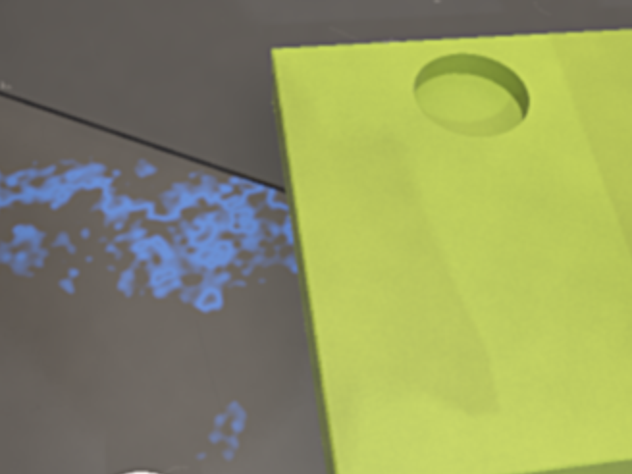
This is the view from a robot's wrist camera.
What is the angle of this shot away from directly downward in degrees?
36°
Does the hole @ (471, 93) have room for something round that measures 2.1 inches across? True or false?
false
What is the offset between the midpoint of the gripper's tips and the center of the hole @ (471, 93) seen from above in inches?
4.7 inches
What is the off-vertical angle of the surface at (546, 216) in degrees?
90°
